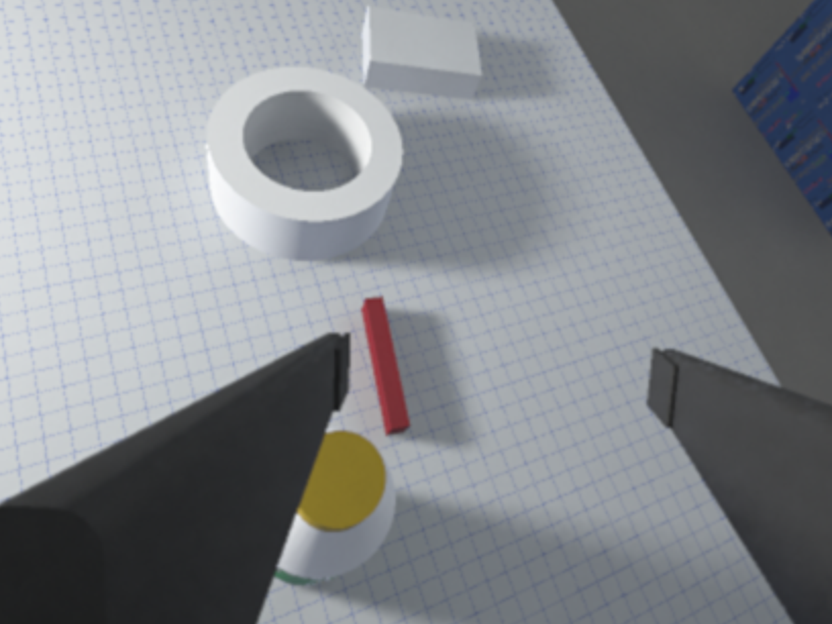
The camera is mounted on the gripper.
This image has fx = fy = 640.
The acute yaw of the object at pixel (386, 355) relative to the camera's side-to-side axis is 77°.
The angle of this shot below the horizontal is 63°.
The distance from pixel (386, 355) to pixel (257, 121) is 6.6 inches.
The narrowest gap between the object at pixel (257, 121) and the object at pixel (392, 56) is 1.7 inches.
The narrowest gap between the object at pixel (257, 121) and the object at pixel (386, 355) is 1.5 inches.
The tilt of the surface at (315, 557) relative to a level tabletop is 65°.
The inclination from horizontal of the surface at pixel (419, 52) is 0°.
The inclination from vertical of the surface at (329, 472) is 90°.
